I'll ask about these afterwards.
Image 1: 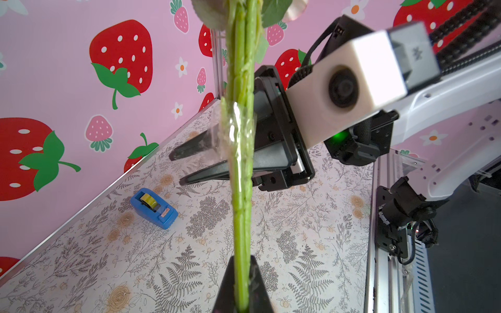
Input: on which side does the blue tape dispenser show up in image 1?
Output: left
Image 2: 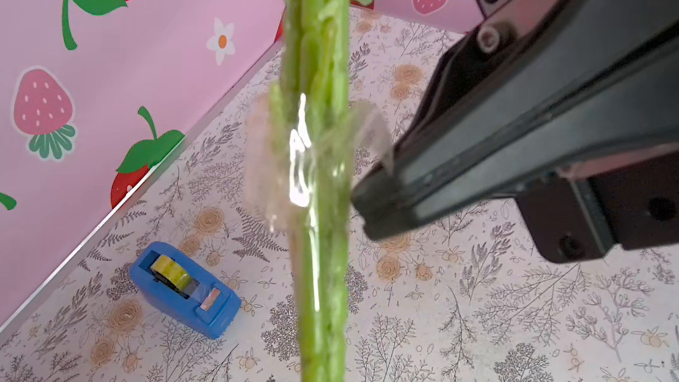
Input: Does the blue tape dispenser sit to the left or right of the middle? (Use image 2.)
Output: left
